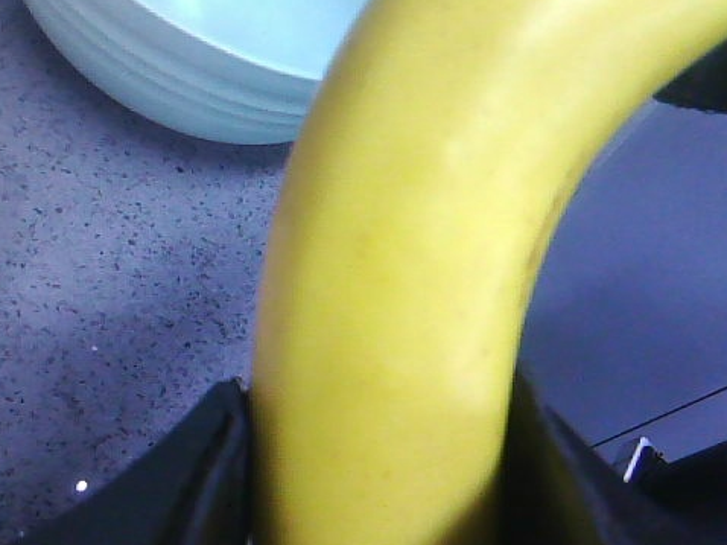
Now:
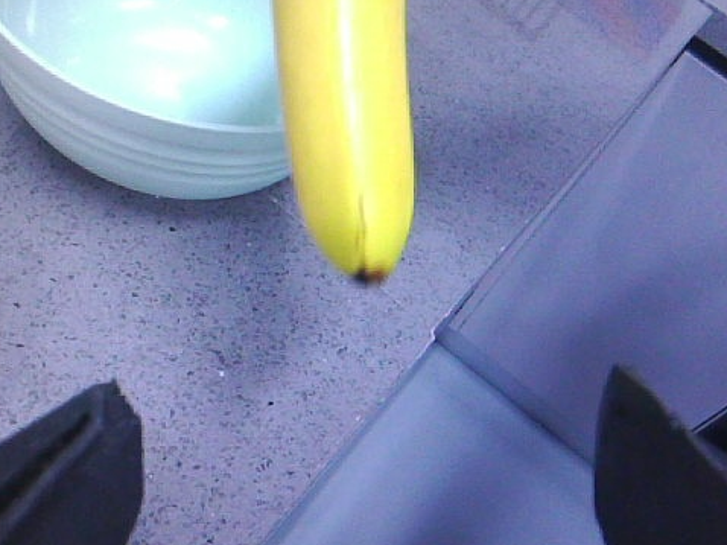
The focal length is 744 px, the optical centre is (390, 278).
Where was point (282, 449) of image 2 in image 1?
hidden
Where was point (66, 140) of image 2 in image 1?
[81, 48]
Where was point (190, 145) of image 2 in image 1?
[237, 83]
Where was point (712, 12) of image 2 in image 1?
out of view
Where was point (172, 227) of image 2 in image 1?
[180, 167]
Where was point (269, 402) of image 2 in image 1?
hidden
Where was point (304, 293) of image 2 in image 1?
hidden
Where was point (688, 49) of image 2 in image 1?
hidden
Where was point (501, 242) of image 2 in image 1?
hidden
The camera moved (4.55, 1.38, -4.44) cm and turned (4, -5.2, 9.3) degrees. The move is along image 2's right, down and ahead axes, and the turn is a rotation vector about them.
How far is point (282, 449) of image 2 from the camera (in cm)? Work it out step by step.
Match in image 1: hidden, so can't triangulate
Depth ~ 33.8 cm
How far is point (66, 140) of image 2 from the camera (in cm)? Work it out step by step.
Match in image 1: (81, 48)
Lens distortion: small
With the camera's turn undone = (81, 48) rotated by (-4, 5.2, -9.3) degrees = (135, 155)
Disparity in x = 135 - 66 = 69 px
Pixels from centre = 135 - 390 = -255 px
Depth = (focal length * move right - pixels from centre * move ahead) / disparity = (744 * 4.55 - (-255) * (-4.44)) / 69 = (3385.2 - 1132.2) / 69 = 2253 / 69 = 32.7 cm
